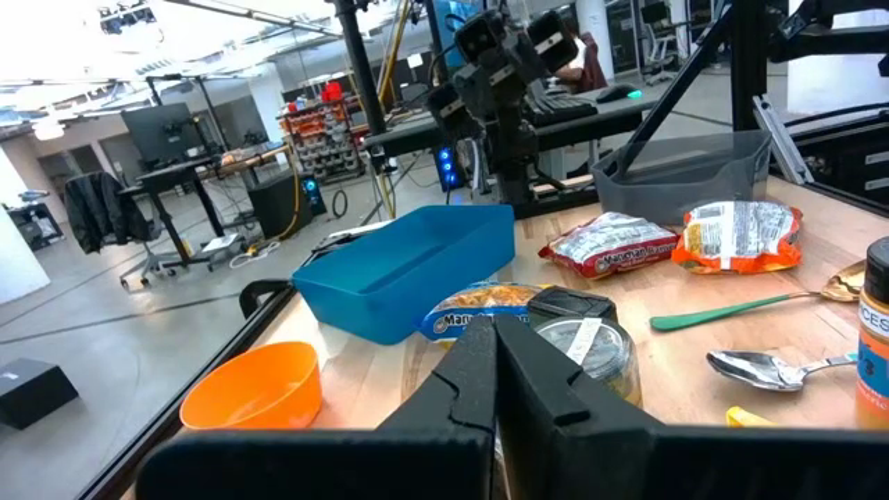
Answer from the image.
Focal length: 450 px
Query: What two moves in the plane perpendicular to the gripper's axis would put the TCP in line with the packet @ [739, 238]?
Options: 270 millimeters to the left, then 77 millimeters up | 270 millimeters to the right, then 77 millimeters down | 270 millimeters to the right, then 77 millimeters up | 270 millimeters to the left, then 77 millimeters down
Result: 270 millimeters to the right, then 77 millimeters down
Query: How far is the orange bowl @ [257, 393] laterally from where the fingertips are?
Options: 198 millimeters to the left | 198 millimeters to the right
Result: 198 millimeters to the left
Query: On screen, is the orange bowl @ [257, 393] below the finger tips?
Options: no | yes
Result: yes
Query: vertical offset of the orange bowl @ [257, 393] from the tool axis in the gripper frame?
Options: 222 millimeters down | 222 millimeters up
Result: 222 millimeters down
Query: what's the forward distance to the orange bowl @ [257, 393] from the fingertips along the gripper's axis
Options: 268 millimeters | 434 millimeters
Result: 268 millimeters
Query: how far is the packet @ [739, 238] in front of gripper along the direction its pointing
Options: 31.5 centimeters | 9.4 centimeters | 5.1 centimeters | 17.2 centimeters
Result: 31.5 centimeters
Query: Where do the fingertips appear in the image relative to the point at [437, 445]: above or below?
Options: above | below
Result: above
